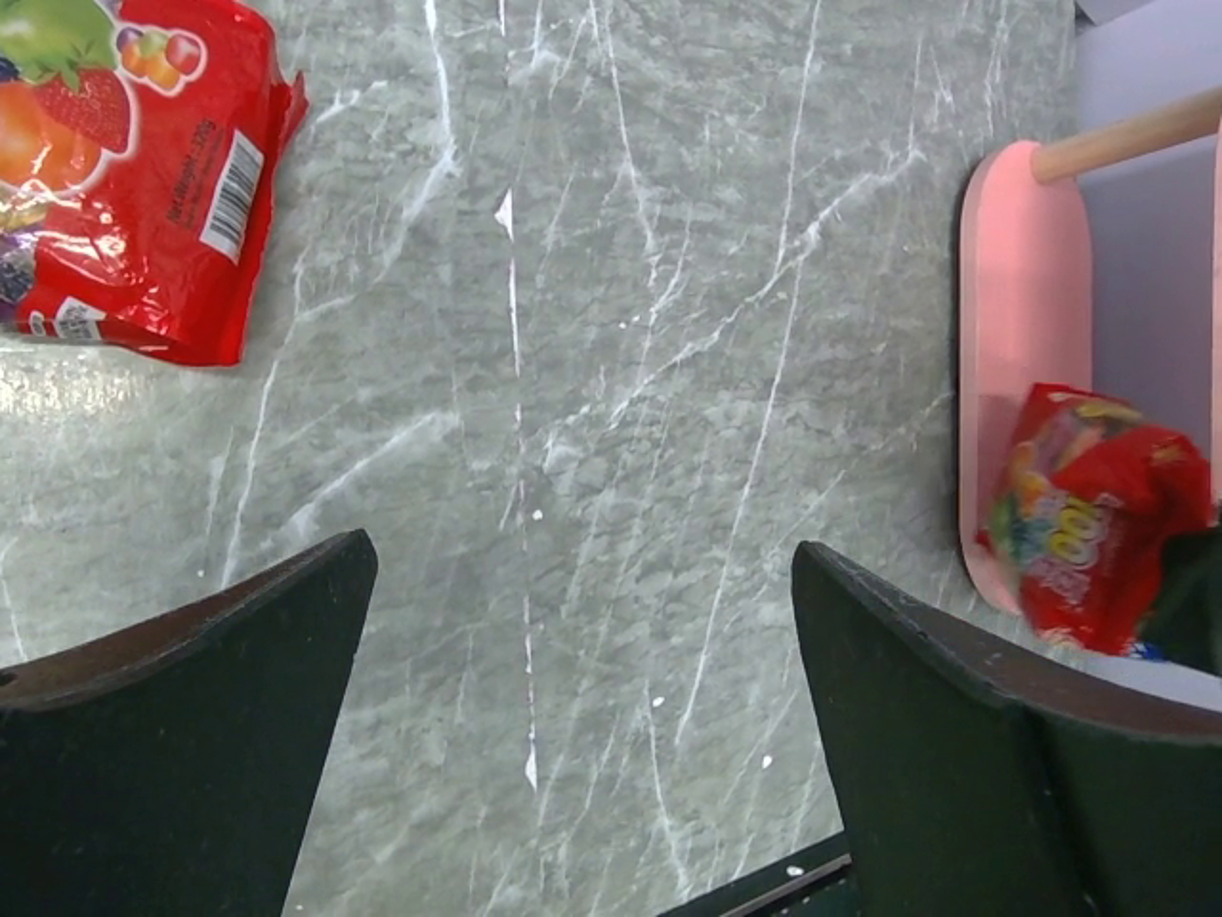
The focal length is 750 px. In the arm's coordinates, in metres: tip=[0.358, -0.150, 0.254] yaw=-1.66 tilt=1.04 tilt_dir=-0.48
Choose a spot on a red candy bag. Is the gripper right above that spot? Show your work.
Red candy bag: pixel (149, 113)
Spot straight below the gripper: (318, 516)
Offset right in the image ≈ -0.075 m
Offset up in the image ≈ 0.143 m
Image right, in the arm's axes = (cos(yaw), sin(yaw)) = (cos(-1.66), sin(-1.66)) = (-0.089, -0.996)
Image up, in the arm's axes = (-sin(yaw), cos(yaw)) = (0.996, -0.089)
Move = offset right * image right + offset up * image up = -0.075 * (-0.089, -0.996) + 0.143 * (0.996, -0.089) = (0.149, 0.062) m
Goal = tip + move = (0.358, -0.150) + (0.149, 0.062) = (0.507, -0.088) m
Distance to move = sqrt(0.149^2 + 0.062^2) = 0.161 m
Lined up (within 0.02 m)? 0.161 >= 0.02, so no
